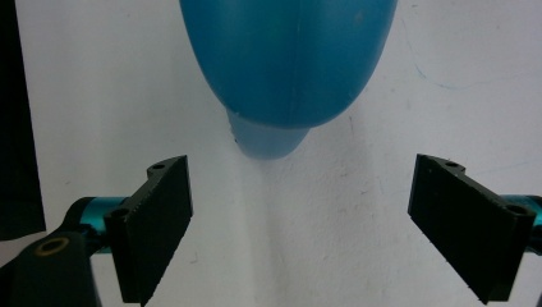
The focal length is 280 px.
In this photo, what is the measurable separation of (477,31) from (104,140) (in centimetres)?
31.4

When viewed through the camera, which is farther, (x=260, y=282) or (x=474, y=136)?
(x=474, y=136)

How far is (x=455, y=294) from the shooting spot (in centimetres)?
21.2

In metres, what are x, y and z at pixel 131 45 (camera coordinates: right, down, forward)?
(-0.107, -0.083, 0.213)

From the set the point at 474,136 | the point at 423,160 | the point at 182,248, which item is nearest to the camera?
the point at 423,160

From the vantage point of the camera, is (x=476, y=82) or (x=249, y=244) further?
(x=476, y=82)

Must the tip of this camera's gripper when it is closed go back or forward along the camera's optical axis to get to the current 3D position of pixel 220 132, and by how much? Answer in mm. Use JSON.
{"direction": "forward", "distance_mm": 99}

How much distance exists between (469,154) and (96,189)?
290 millimetres

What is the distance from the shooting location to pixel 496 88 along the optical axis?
9.07 inches

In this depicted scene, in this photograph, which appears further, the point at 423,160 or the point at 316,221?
the point at 316,221

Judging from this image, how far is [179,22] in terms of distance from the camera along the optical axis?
0.711ft

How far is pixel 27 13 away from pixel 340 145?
260 mm

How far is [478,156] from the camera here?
0.22m

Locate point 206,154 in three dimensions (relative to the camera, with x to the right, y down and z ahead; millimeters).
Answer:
(-48, 1, 209)

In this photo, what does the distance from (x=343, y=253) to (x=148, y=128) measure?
0.569 ft

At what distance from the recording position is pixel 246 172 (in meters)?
0.21

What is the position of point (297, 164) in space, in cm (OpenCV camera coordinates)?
(2.0, 0.9, 21.3)

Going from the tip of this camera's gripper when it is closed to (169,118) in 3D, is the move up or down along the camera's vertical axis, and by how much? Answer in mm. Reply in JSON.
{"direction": "up", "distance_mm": 33}

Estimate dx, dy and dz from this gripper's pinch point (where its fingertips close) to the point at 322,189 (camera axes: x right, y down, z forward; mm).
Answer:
(31, 21, 100)

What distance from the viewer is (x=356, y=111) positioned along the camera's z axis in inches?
8.65

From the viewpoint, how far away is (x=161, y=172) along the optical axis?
0.09m

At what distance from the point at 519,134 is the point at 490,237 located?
0.22m

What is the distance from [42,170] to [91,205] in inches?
6.73

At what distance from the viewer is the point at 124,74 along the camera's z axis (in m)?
0.21

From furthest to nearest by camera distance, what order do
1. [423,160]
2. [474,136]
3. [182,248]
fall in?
[474,136], [182,248], [423,160]

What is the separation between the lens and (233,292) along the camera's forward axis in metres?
0.20

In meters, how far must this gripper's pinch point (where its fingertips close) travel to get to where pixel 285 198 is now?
0.10
